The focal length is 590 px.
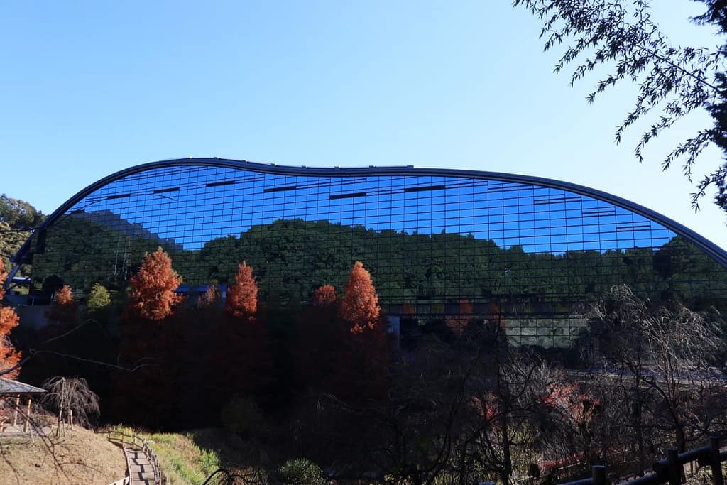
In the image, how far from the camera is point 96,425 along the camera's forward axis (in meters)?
29.7

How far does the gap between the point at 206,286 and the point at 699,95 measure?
53.5 metres

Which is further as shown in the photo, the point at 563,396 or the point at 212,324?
the point at 212,324

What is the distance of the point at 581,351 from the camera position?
14.5m

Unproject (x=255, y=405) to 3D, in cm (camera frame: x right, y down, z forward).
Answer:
(-595, 894, 3244)

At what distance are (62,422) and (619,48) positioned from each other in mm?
23187

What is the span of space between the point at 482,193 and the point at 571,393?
36937 millimetres

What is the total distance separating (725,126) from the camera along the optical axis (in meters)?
7.55

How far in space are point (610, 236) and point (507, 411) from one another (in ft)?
139

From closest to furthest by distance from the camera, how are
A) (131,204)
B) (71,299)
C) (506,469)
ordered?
(506,469) < (71,299) < (131,204)

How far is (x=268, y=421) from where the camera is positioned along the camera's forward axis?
32.8 metres

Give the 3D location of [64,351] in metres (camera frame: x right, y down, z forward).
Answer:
(-18.06, 6.62, 35.69)

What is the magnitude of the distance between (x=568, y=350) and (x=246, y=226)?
34.7 meters

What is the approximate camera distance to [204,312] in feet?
127

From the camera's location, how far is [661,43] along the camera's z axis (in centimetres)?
771

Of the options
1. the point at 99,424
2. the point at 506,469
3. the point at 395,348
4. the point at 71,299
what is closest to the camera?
the point at 506,469

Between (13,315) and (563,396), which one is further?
(13,315)

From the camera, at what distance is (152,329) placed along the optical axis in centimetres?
3503

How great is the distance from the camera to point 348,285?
3628 centimetres

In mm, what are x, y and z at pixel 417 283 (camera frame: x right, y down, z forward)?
(4598, 3486, 49938)

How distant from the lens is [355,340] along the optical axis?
3322cm

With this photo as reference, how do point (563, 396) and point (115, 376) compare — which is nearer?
point (563, 396)

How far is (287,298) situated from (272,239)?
663 centimetres
